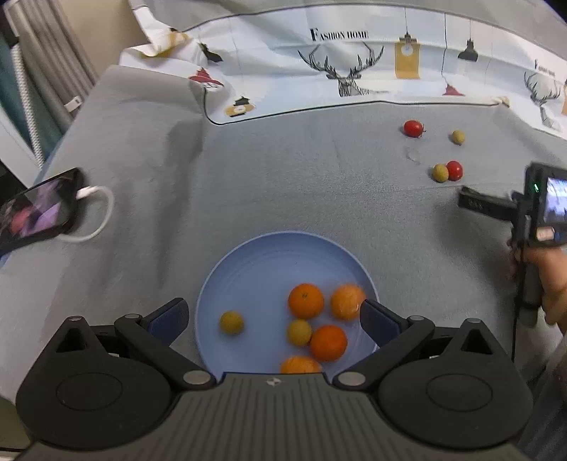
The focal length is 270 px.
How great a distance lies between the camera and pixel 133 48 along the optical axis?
0.306 meters

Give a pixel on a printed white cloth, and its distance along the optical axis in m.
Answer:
(354, 64), 0.469 m

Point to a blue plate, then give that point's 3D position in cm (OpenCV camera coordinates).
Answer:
(269, 262), at (-0.7, 3.0, 30.8)

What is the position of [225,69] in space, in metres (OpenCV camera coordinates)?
(-0.107, -0.354, 0.470)

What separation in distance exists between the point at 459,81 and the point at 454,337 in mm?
660

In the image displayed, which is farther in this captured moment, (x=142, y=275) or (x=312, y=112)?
(x=312, y=112)

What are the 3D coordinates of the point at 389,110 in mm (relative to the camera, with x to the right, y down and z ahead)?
(217, -241, 429)

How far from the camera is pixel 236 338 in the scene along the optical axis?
272 millimetres

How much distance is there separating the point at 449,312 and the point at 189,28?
66.4 centimetres

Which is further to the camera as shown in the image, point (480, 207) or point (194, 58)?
point (194, 58)

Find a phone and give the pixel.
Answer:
[34,209]

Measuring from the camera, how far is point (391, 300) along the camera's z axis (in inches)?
11.01

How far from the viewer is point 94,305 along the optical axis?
0.668 ft

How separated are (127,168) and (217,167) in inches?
6.55

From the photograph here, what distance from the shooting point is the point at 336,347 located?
23.8 cm

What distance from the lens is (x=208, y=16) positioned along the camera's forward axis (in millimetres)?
383

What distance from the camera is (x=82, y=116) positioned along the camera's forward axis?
0.253 m

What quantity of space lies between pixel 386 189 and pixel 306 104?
24.2 cm

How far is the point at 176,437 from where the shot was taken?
3.8 cm

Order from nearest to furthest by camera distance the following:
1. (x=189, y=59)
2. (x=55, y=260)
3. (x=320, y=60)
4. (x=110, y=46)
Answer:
(x=55, y=260) < (x=189, y=59) < (x=320, y=60) < (x=110, y=46)
